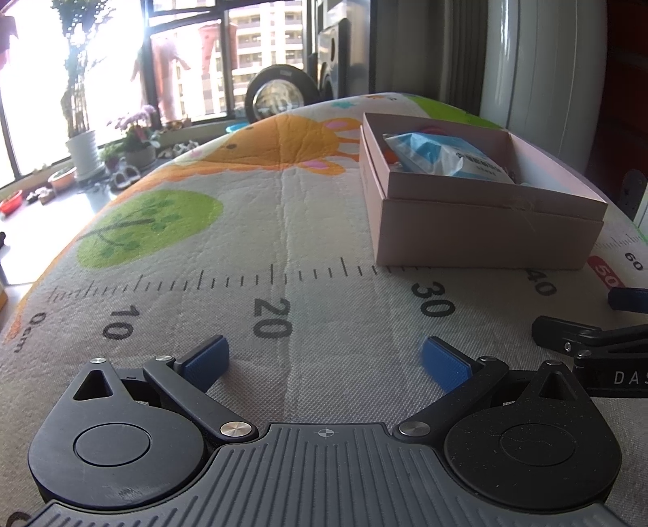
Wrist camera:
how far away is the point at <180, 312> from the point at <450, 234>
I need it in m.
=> 0.180 metres.
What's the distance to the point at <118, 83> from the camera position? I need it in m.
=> 1.766 metres.
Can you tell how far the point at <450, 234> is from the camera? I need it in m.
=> 0.188 metres.
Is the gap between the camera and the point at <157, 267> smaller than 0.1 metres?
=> Nope.
